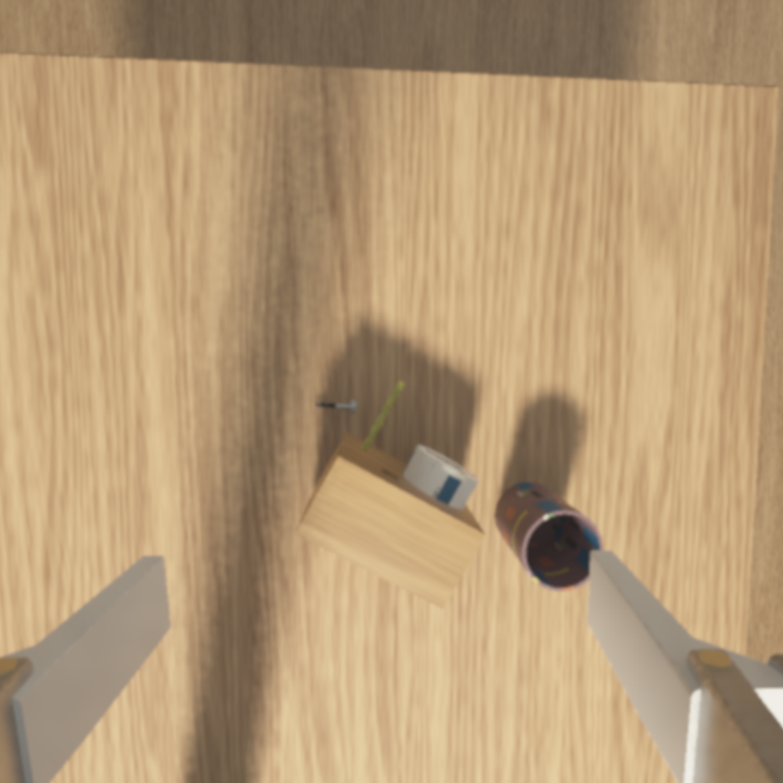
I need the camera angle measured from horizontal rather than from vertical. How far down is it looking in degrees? 85°
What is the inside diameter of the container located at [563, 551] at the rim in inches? 1.8 in
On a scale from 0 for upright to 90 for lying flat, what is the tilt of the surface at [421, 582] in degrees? 90°
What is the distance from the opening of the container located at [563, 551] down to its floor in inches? 2.7 in
